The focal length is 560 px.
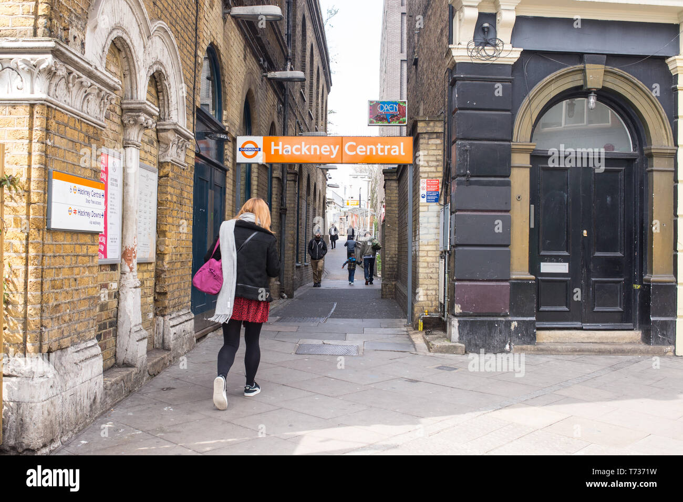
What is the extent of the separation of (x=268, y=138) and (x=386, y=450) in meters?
6.59

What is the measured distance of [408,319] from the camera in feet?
32.4

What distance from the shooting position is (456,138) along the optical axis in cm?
783

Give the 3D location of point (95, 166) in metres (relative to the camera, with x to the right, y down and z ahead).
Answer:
(-2.01, -0.69, 4.60)

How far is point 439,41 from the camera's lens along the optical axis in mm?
9477

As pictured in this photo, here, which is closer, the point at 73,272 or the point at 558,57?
the point at 73,272

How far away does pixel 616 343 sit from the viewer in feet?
26.5

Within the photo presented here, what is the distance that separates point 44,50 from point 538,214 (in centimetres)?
654

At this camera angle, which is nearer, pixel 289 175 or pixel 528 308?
pixel 528 308

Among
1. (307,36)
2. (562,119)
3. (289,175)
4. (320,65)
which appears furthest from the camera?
(320,65)

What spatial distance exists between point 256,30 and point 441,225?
17.8 ft

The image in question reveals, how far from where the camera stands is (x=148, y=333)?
250 inches

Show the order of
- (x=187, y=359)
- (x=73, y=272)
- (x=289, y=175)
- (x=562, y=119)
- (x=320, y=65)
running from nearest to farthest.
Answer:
(x=73, y=272) < (x=187, y=359) < (x=562, y=119) < (x=289, y=175) < (x=320, y=65)

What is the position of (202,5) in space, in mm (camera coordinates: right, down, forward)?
(-1927, -3397, 7785)

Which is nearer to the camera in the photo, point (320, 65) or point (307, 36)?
point (307, 36)

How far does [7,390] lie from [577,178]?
7455 mm

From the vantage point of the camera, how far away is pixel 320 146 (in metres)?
9.35

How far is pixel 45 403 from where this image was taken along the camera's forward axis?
12.4 ft

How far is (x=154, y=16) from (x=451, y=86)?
13.6 ft

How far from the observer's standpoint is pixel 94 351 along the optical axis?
4484 millimetres

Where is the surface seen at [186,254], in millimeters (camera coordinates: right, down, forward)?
(-2043, 48, 7414)

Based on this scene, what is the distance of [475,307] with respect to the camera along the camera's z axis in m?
7.73

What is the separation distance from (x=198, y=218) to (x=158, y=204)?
159cm
